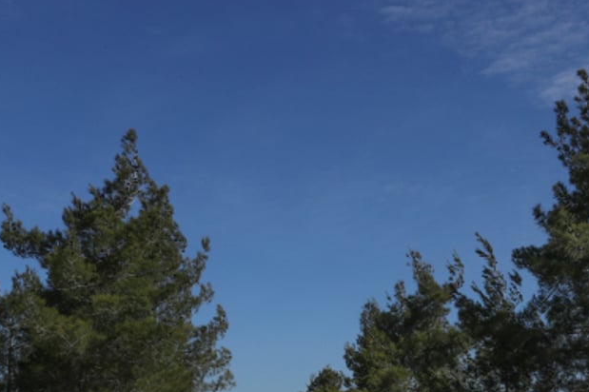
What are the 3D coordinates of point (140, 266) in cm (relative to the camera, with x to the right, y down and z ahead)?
(-475, 224, 2289)

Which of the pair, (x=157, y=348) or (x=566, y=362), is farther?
(x=157, y=348)

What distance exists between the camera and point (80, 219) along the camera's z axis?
79.3ft

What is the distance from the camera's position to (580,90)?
20.7 meters

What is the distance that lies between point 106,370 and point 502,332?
39.4 feet

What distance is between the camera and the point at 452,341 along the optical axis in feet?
99.9

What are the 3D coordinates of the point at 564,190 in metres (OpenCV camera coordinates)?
(8.08, -0.16, 20.78)

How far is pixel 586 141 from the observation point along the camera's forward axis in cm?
2025

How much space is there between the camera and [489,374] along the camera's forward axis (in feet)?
79.1

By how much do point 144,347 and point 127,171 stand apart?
654cm

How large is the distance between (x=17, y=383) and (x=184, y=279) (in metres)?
6.86

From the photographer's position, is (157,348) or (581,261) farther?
(157,348)

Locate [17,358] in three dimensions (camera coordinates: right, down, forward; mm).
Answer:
(-11401, 6787, 30775)

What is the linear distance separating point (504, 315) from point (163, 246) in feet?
40.9

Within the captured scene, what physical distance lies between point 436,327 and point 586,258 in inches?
650

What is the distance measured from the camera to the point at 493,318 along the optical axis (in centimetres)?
2187

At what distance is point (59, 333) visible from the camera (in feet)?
67.8

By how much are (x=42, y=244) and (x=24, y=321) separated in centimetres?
338

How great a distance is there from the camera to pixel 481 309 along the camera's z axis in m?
23.6

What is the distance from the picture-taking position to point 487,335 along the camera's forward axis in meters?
21.6
